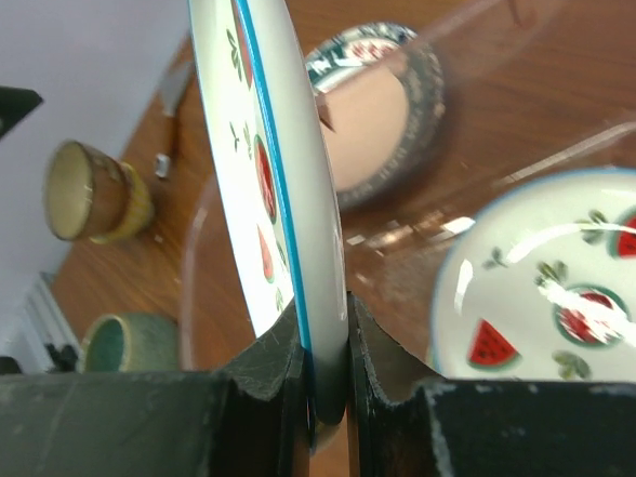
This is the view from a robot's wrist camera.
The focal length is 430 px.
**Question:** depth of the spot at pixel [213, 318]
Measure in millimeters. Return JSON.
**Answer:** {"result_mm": 521}

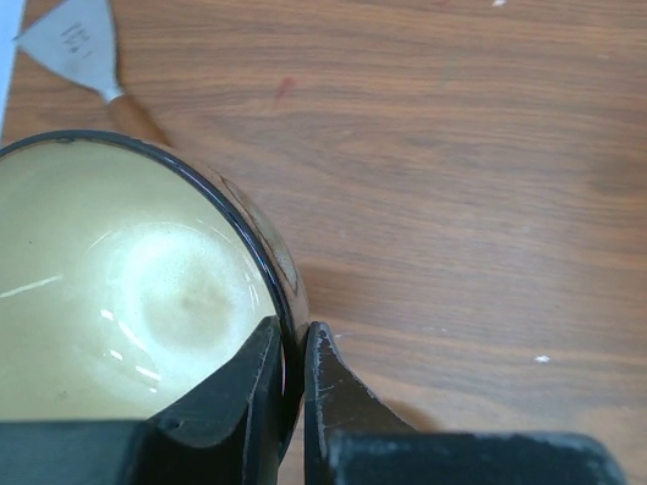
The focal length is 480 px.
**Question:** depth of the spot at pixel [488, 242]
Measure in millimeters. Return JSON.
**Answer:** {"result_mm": 355}

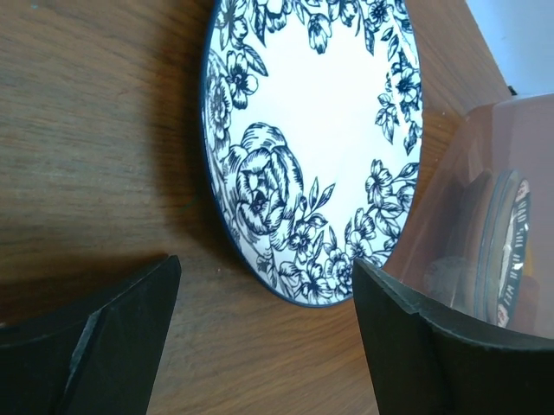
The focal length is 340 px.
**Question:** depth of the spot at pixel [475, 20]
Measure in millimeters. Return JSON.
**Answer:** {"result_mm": 434}

